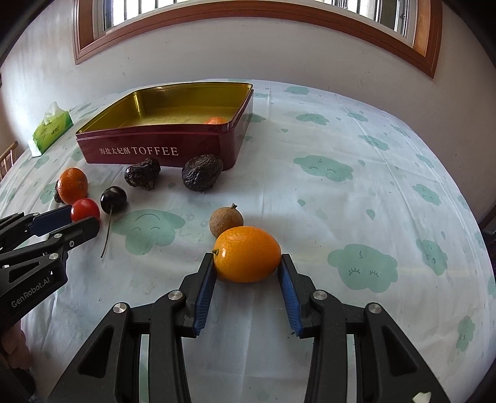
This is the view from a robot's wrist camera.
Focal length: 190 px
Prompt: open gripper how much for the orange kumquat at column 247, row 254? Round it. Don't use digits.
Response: four centimetres

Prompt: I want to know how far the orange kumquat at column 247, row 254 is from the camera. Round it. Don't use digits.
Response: ten centimetres

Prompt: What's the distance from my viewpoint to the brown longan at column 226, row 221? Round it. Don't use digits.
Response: thirteen centimetres

